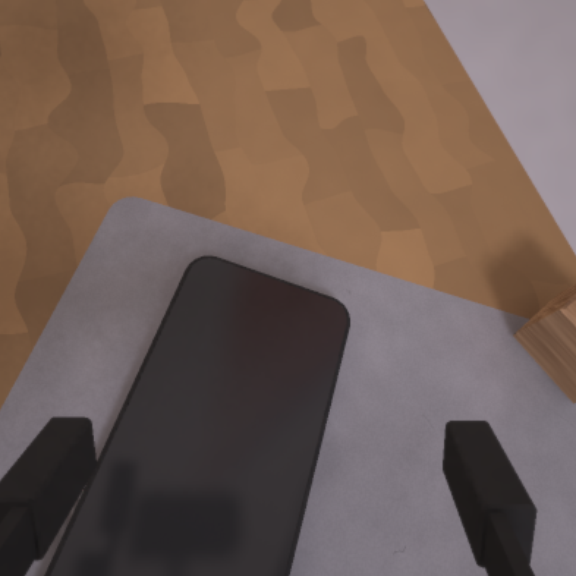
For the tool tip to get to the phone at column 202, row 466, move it 2.5 cm left, 4.0 cm down and 4.1 cm forward.
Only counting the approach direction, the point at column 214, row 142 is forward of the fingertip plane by 14.5 cm.
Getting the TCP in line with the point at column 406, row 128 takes 6.2 cm right and 6.4 cm up.
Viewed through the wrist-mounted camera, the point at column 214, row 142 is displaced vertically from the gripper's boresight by 5.8 cm up.
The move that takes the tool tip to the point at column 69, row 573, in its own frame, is 6.0 cm left, 5.7 cm down and 1.5 cm forward.
